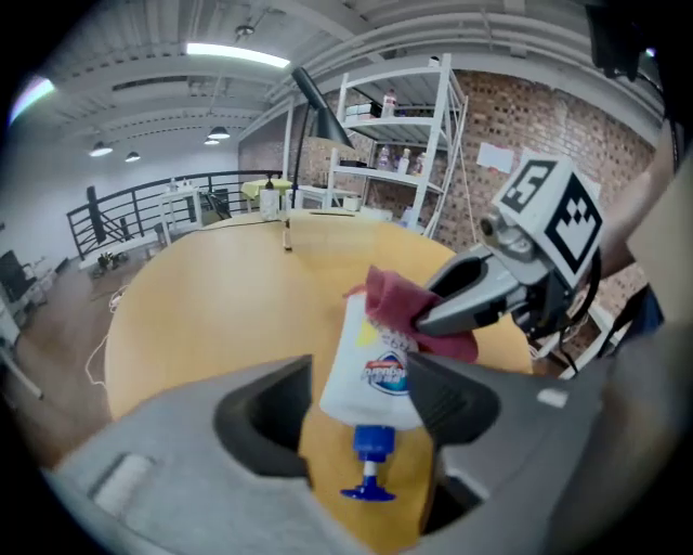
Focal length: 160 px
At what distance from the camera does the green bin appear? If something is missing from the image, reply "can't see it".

can't see it

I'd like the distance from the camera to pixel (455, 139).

About 40.0 inches

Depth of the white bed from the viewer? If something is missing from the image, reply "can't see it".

can't see it

